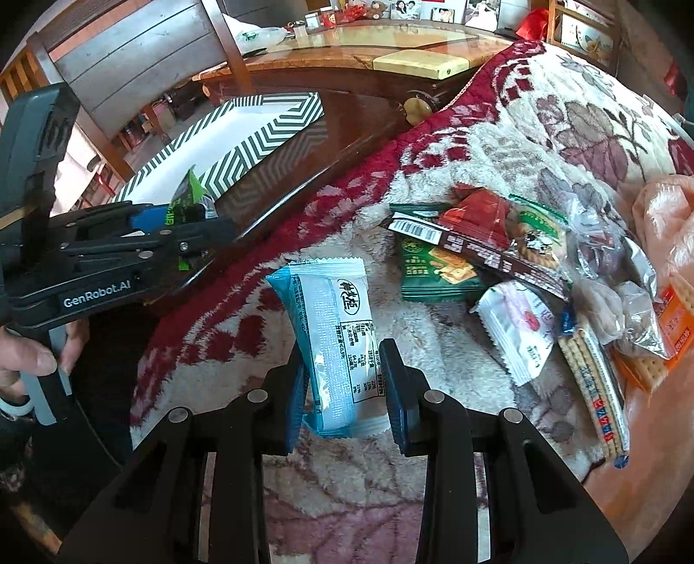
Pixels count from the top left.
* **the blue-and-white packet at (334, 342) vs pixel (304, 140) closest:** blue-and-white packet at (334, 342)
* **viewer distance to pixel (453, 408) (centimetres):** 7
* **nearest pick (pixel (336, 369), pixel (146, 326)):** pixel (336, 369)
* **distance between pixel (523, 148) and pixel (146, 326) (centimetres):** 46
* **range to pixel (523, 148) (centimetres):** 24
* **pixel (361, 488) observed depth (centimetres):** 12
